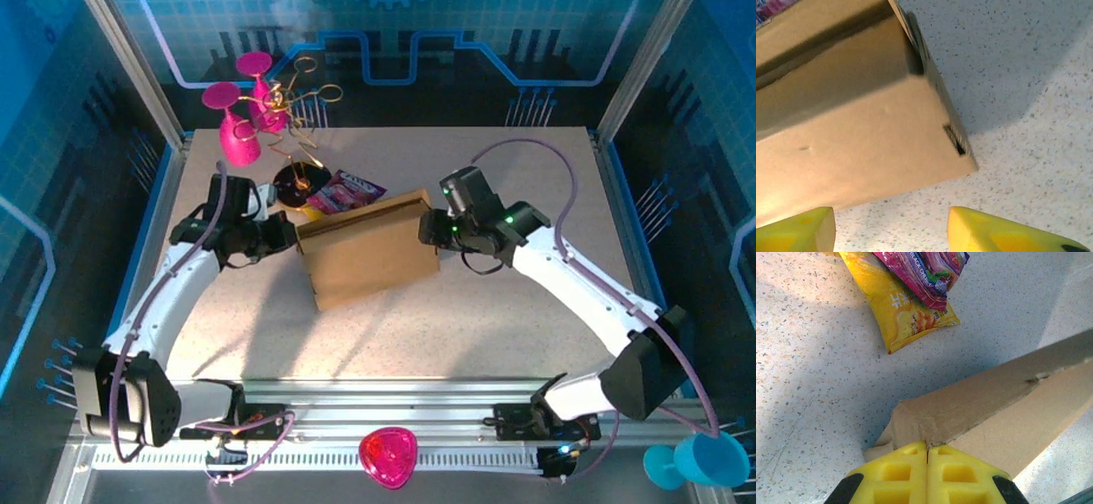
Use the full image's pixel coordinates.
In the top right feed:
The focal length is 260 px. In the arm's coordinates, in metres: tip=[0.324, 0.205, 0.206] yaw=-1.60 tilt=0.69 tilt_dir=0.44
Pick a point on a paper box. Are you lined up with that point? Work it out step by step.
Paper box: at (828, 116)
Where the gripper would land if lowered straight down: (954, 182)
Error right in the picture ≈ -0.048 m
Error up in the picture ≈ 0.047 m
Picture right, in the arm's axes = (cos(yaw), sin(yaw)) = (cos(-1.60), sin(-1.60)) = (-0.029, -1.000)
Picture up, in the arm's axes = (-sin(yaw), cos(yaw)) = (1.000, -0.029)
Move = error right * picture right + error up * picture up = -0.048 * (-0.029, -1.000) + 0.047 * (1.000, -0.029) = (0.048, 0.047) m
Goal = tip + move = (0.324, 0.205) + (0.048, 0.047) = (0.372, 0.252) m
Length of the move = sqrt(0.048^2 + 0.047^2) = 0.067 m
Lined up (within 0.02 m)? 0.067 >= 0.02, so no
